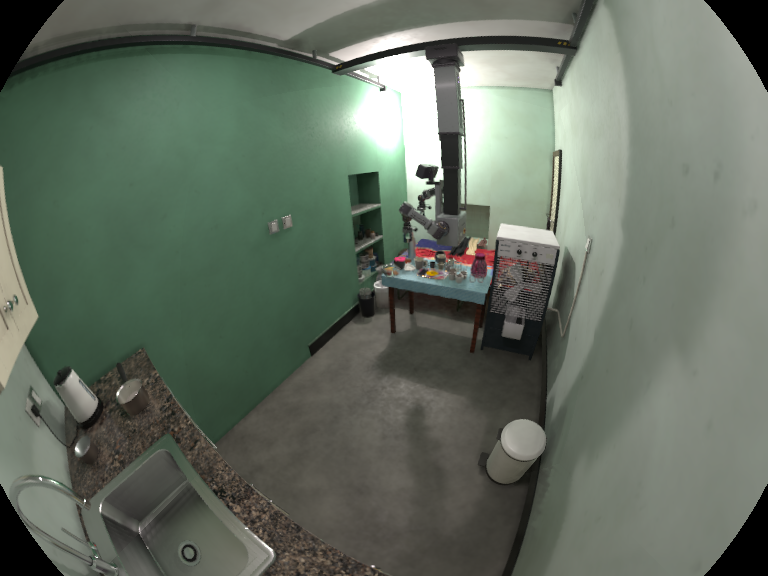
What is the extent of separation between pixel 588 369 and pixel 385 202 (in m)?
2.65

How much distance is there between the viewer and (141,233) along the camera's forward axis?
0.85 meters

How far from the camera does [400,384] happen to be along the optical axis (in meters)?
1.88

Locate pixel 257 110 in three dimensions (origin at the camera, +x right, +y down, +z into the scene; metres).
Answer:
(-0.814, -1.143, 1.259)

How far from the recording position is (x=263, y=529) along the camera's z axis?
346 millimetres

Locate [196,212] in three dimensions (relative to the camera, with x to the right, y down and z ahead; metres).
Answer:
(-1.024, -0.412, 1.119)

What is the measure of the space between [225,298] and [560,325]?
2238mm

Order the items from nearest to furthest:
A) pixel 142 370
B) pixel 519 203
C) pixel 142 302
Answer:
pixel 142 370 → pixel 142 302 → pixel 519 203

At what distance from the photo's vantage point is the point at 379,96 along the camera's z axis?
238.2 cm

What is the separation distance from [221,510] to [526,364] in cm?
221.9

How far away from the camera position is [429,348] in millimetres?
2235

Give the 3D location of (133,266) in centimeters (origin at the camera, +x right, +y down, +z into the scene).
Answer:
(-122.2, -10.5, 84.3)

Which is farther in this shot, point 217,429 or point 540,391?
point 540,391

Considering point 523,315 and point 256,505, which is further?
point 523,315

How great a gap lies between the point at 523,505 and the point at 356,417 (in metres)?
1.22

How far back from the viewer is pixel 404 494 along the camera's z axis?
1108mm

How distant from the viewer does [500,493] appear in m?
1.02

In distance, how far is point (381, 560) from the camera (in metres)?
0.76

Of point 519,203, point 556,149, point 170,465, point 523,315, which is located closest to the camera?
point 170,465

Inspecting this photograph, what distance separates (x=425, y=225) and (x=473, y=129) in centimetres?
197.6

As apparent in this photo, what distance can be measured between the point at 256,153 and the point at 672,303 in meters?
2.04

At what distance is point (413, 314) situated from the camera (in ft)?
9.00

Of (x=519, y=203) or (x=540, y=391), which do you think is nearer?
(x=540, y=391)
